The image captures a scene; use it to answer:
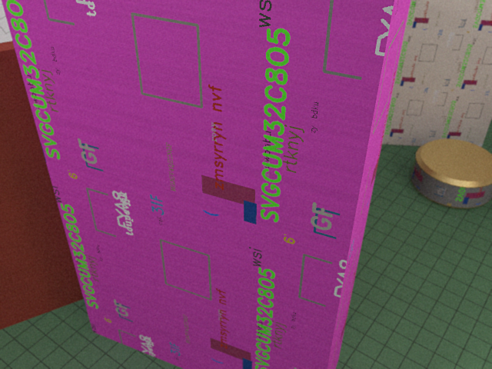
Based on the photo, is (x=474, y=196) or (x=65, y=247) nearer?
(x=65, y=247)

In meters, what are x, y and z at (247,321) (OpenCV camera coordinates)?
(0.001, 0.084, 0.319)

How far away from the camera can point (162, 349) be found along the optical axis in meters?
0.381

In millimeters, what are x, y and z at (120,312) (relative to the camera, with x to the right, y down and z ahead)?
(-90, 92, 375)

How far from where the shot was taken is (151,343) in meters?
0.382

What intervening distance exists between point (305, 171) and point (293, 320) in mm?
106

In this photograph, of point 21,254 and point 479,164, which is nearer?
point 21,254

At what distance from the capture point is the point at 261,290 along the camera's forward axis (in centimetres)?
29.7

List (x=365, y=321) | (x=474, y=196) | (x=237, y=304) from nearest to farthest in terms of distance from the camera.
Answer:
1. (x=237, y=304)
2. (x=365, y=321)
3. (x=474, y=196)

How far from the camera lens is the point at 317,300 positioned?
0.928ft

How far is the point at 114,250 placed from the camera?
1.093 ft

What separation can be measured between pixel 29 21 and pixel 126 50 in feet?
0.179

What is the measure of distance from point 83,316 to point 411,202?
13.25 inches

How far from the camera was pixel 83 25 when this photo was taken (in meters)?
0.240

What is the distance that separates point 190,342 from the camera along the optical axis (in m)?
0.360

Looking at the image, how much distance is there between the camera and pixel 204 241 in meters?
0.292

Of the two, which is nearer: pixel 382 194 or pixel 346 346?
pixel 346 346

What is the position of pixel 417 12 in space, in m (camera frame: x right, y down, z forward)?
(0.173, -0.174, 0.527)

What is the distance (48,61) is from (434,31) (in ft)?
1.358

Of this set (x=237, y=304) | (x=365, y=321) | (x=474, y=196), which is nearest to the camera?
(x=237, y=304)

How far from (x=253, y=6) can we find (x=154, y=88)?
6.7cm

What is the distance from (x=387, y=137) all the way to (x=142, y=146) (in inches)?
16.38

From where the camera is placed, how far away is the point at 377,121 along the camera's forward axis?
0.745ft
